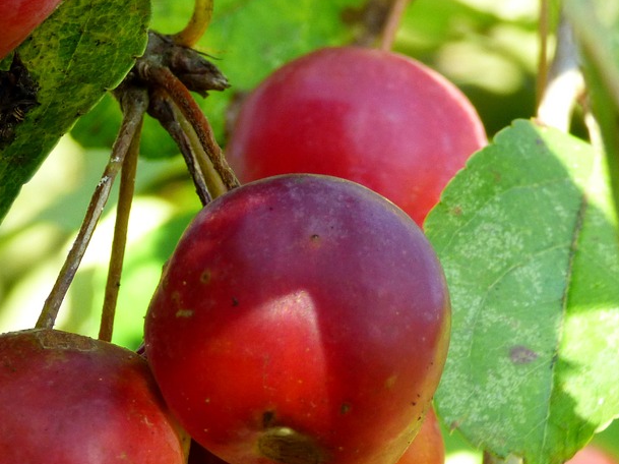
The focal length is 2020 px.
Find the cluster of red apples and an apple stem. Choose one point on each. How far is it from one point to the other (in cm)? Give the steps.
Cluster of red apples: pixel (206, 418), depth ≈ 19.8 cm
Apple stem: pixel (96, 201), depth ≈ 21.2 cm
Offset across the image ≈ 2.4 cm
Depth offset = 21.2 - 19.8 = 1.4 cm
Total distance = sqrt(offset across the image^2 + depth offset^2) = sqrt(2.4^2 + 1.4^2) = 2.8 cm
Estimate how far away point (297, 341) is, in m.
0.19
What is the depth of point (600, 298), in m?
0.23
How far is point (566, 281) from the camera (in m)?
0.24
